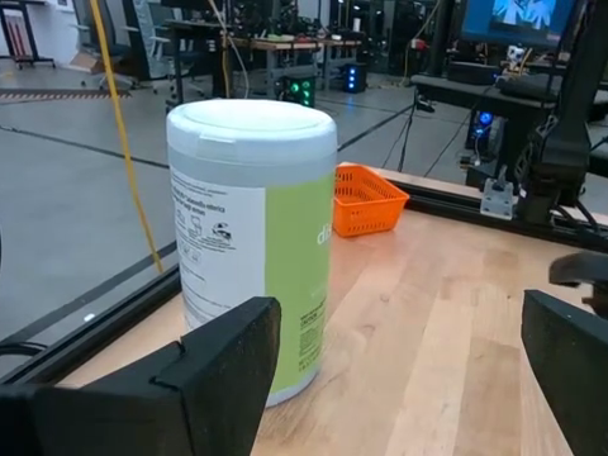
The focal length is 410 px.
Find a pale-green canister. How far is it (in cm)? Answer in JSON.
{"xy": [251, 241], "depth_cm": 24.7}
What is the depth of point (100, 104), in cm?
449.1
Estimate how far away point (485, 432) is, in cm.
31.8
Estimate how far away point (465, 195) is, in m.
0.728
